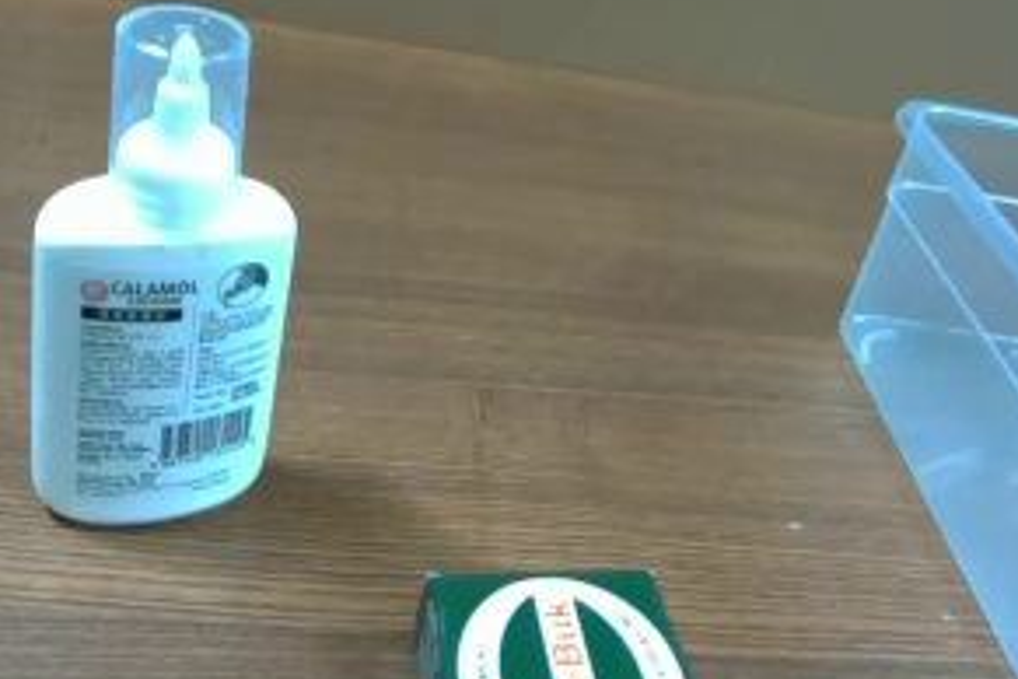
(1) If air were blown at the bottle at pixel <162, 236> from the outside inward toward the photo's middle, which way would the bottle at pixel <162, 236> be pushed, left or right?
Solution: Right.
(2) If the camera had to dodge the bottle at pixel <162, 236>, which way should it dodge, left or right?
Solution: Right.
